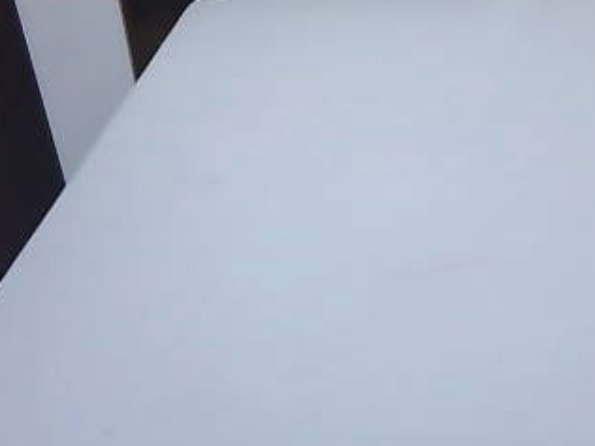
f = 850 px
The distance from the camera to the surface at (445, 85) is sixteen inches.
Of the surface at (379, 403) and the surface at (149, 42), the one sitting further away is the surface at (149, 42).
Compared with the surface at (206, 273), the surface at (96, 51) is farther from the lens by thirteen inches.
